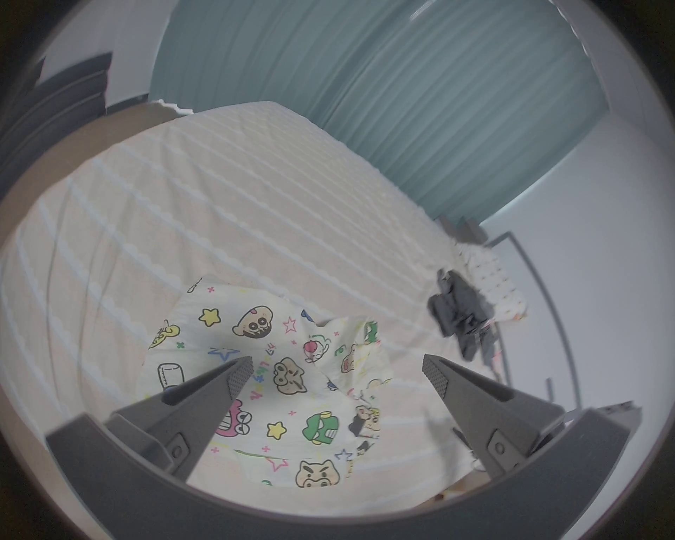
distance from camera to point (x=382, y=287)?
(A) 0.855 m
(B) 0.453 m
(B) 0.453 m
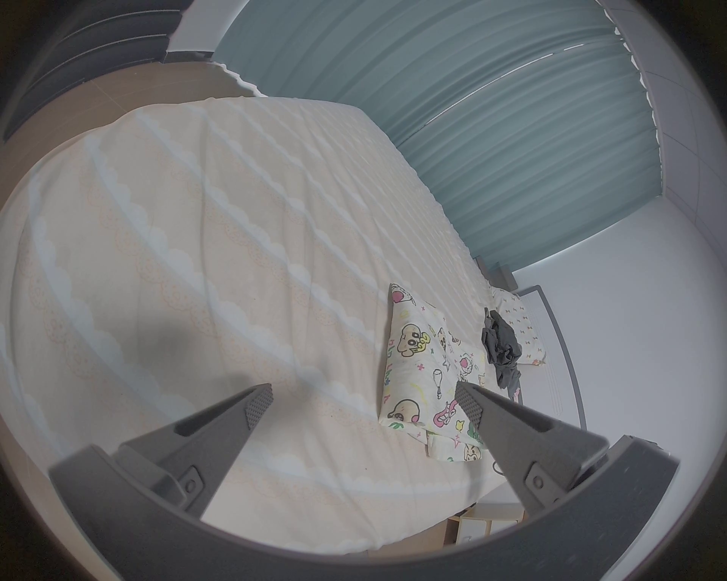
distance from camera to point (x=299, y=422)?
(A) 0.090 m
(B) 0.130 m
(B) 0.130 m
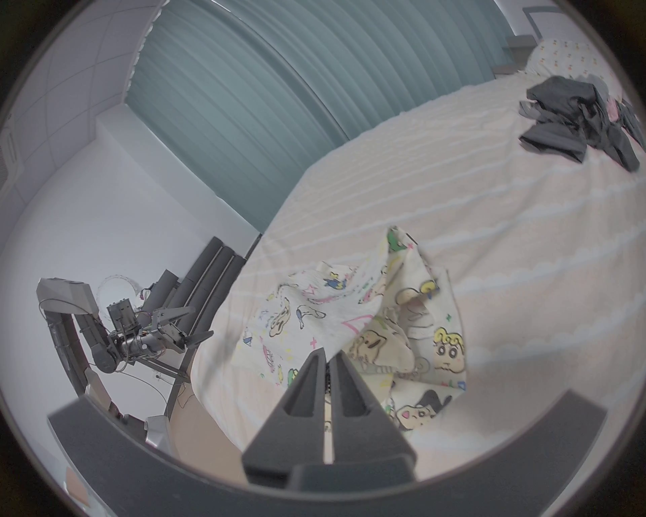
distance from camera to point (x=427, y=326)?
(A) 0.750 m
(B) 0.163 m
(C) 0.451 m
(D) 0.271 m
(B) 0.163 m
